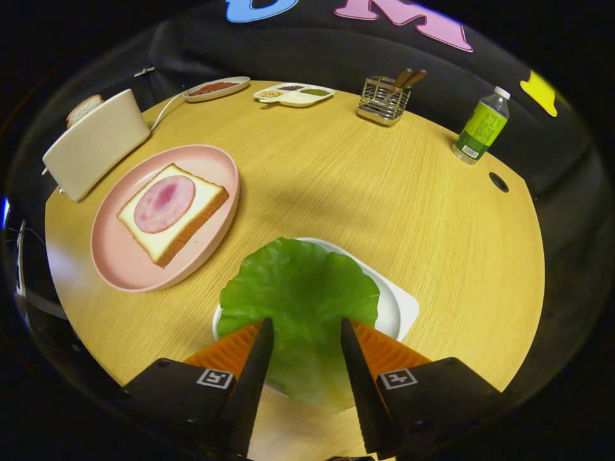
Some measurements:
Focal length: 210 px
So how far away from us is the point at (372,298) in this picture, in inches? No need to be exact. 6
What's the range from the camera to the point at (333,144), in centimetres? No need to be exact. 28
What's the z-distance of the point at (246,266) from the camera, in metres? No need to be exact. 0.16
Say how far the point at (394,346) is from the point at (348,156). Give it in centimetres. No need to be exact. 26
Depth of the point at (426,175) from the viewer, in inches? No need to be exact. 10
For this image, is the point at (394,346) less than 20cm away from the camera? Yep.
